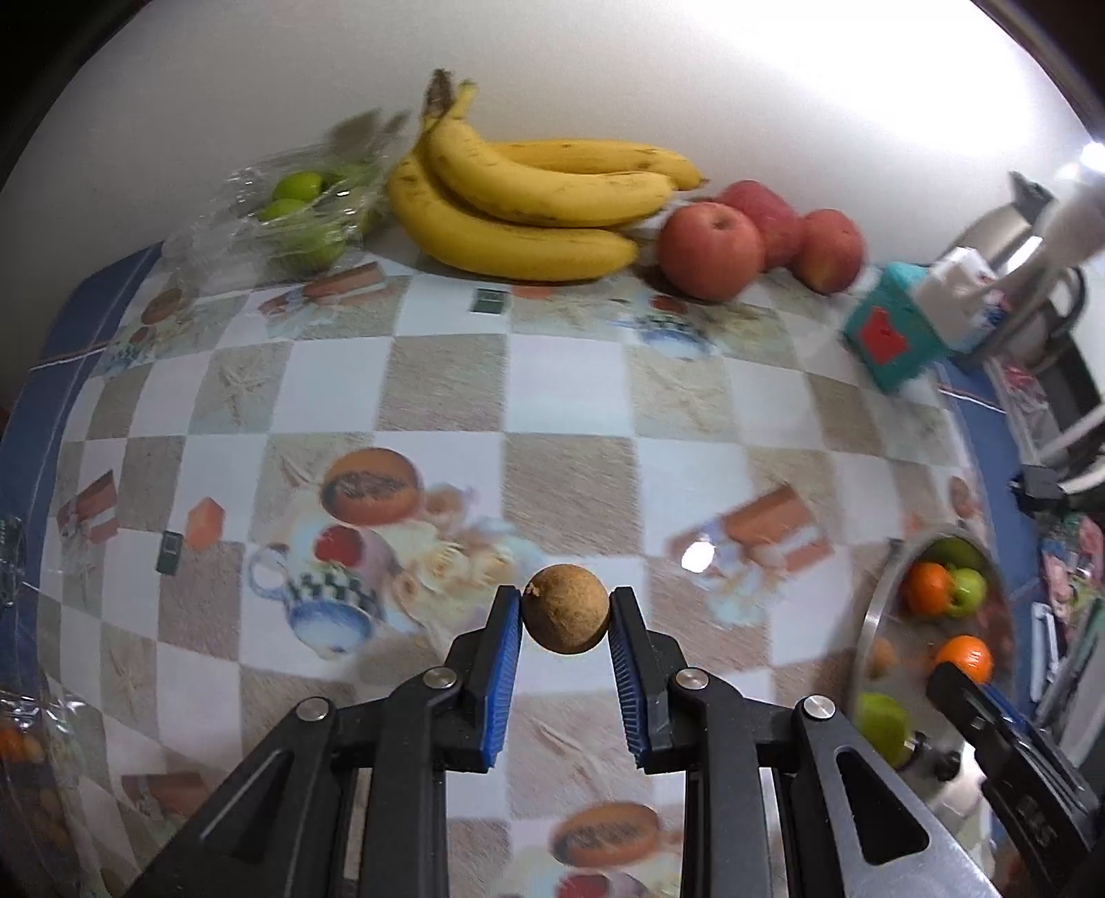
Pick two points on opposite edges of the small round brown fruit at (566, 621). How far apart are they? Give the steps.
True span ≈ 2.6 cm
Endpoints: (566, 564), (566, 655)
Span in pixels = 655 - 564 = 91 px
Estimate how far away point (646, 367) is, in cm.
23.5
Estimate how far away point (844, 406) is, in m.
0.251
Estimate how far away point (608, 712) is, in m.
0.169
